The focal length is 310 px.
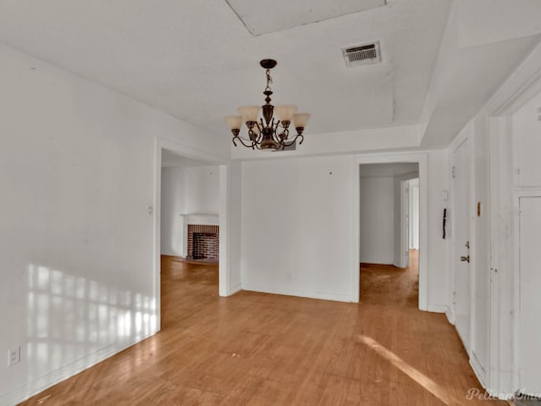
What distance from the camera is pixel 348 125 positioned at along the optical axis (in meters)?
4.12

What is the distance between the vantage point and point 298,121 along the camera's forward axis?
97.3 inches

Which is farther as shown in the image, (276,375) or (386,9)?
(276,375)

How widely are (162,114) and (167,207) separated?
5190 millimetres

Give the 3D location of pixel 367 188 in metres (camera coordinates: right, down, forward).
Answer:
(2.42, -0.37, 7.70)

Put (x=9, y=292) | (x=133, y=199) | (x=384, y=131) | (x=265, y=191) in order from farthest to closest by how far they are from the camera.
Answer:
1. (x=265, y=191)
2. (x=384, y=131)
3. (x=133, y=199)
4. (x=9, y=292)

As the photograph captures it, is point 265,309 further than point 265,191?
No

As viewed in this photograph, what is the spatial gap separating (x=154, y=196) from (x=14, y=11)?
1.95 meters

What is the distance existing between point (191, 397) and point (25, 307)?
1404 millimetres

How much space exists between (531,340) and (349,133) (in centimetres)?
304

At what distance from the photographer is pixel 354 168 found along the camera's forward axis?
15.3 ft

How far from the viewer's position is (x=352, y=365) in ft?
9.14

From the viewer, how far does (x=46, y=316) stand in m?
2.39

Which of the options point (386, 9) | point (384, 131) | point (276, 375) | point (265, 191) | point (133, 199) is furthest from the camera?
point (265, 191)

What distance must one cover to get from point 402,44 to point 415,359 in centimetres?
272

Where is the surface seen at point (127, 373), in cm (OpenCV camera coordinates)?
(-124, 147, 263)

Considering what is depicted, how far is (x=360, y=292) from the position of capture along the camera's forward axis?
515 centimetres

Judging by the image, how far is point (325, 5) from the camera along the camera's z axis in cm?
166

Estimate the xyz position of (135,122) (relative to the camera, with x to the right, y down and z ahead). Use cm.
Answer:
(-141, -83, 318)

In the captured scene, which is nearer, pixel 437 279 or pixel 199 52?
pixel 199 52

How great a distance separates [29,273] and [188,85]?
1997mm

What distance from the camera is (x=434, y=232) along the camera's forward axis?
4.31m

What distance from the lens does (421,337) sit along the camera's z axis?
11.2 ft
